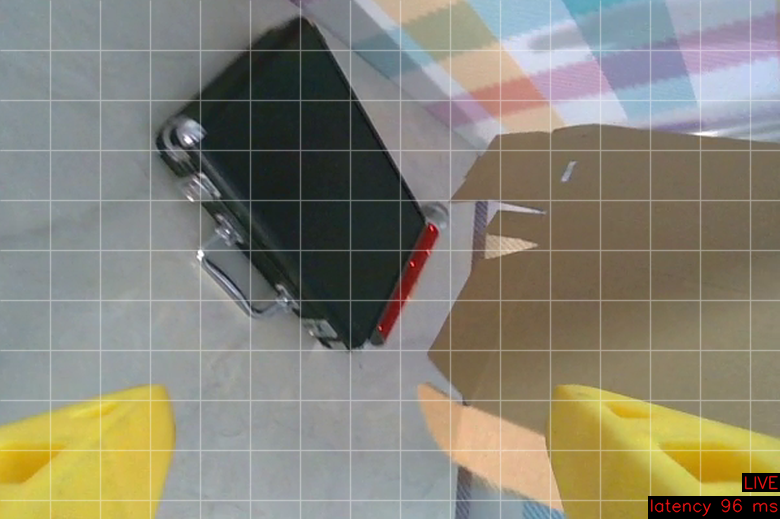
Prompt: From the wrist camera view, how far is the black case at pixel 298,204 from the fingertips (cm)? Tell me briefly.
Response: Looks like 39.3 centimetres.

